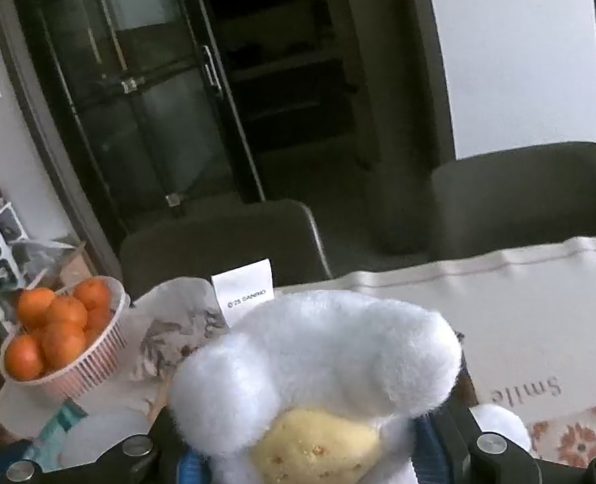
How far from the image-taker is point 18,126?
1.403 metres

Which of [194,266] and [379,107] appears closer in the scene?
[194,266]

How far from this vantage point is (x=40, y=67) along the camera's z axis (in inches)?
53.58

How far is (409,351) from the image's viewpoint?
0.077 meters

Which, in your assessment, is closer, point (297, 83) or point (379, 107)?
point (379, 107)

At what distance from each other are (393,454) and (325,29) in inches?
117.98

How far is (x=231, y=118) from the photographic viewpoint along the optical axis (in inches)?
56.71

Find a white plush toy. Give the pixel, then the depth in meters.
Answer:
(319, 372), 0.087 meters

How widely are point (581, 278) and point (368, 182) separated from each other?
4.155 ft

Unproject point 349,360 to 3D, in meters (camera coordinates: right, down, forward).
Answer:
(0.011, 0.025, 0.085)

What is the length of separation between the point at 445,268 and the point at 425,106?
998 mm

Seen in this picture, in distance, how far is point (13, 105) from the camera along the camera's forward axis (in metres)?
1.354

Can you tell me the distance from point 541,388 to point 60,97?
1799 millimetres

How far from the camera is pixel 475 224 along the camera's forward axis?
0.614 m

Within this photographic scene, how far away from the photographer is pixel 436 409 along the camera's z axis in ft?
0.284

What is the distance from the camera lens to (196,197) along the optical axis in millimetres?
1656

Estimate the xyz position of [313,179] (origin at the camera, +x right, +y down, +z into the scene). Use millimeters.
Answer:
(95, -400, 2619)

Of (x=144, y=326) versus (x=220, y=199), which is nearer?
(x=144, y=326)
